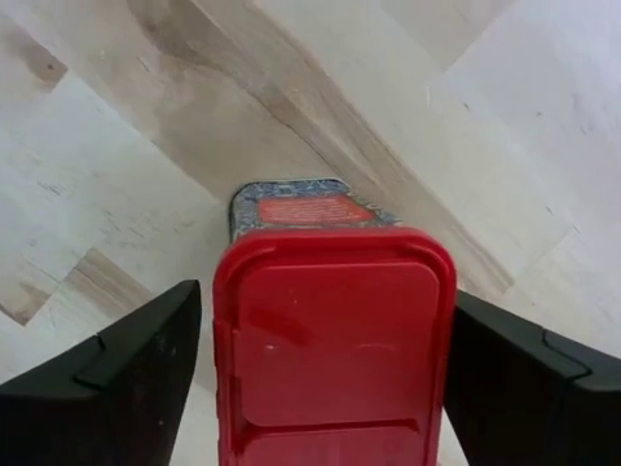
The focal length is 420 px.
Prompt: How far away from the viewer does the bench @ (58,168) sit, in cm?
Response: 14.1 centimetres.

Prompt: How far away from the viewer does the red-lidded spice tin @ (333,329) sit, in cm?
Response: 7.9 centimetres.

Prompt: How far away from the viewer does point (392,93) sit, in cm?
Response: 15.1 centimetres.

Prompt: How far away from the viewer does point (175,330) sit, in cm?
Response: 8.2 centimetres.

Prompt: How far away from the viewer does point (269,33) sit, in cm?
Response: 14.0 centimetres.

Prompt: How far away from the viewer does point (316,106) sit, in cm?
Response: 14.9 centimetres.

